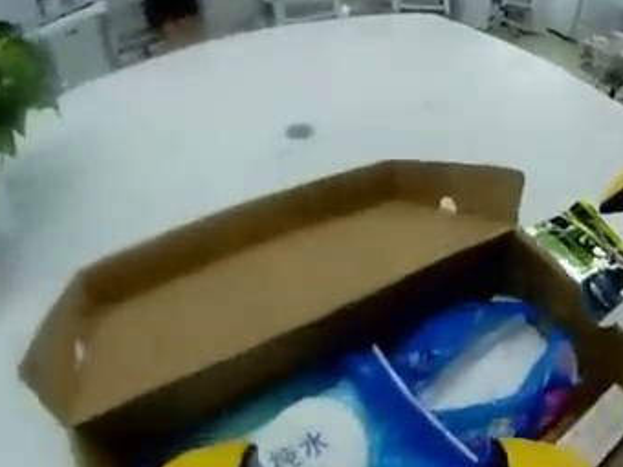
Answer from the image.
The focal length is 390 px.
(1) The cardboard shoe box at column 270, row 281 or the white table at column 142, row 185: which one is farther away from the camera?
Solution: white table
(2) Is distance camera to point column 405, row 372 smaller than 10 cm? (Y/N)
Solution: N.
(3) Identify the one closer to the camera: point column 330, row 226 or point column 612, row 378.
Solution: point column 612, row 378
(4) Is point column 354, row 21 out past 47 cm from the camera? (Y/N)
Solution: Y.
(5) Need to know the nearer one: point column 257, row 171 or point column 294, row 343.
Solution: point column 294, row 343
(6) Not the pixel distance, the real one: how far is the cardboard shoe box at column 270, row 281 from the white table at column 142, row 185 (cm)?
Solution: 27.8
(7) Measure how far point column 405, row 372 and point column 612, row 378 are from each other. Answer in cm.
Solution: 13.1
